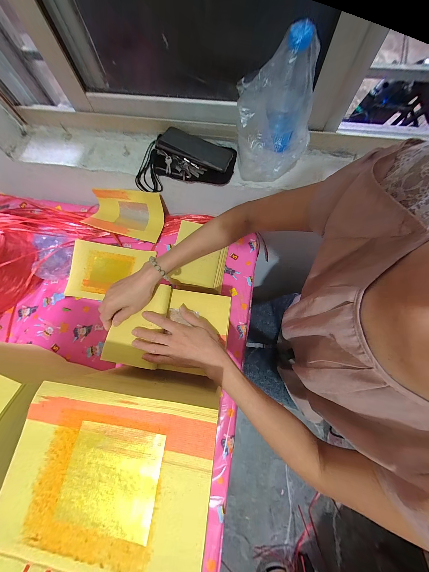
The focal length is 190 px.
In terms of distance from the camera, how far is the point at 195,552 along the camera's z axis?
0.613ft

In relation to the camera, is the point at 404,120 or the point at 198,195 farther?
the point at 404,120

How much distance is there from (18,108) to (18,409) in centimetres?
72.2

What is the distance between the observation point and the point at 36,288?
1.786 ft

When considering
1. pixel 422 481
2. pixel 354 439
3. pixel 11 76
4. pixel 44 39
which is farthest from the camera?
pixel 11 76

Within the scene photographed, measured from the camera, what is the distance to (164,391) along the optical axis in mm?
312

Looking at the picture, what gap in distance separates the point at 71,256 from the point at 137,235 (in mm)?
198

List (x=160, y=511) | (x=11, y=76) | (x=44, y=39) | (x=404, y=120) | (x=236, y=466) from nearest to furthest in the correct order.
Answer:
1. (x=160, y=511)
2. (x=44, y=39)
3. (x=11, y=76)
4. (x=236, y=466)
5. (x=404, y=120)

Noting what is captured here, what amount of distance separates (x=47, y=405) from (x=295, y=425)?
351 mm

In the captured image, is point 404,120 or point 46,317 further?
point 404,120

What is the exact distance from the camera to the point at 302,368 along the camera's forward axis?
331 mm

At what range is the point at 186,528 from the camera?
0.633 ft

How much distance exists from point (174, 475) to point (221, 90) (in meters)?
0.700

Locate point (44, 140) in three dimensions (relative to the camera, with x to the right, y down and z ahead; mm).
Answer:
(-489, -416, 544)

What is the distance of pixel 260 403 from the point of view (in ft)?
1.002

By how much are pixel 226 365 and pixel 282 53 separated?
0.470 m

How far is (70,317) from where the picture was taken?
0.517 metres

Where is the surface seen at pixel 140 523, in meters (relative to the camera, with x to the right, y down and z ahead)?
(-0.077, 0.247, 0.198)

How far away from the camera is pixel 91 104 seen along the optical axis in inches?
18.31

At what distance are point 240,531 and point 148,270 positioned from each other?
1.370 metres

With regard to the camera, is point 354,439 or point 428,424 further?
point 354,439

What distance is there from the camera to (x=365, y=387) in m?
0.216

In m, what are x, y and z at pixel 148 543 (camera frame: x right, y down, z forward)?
(-0.067, 0.260, 0.192)
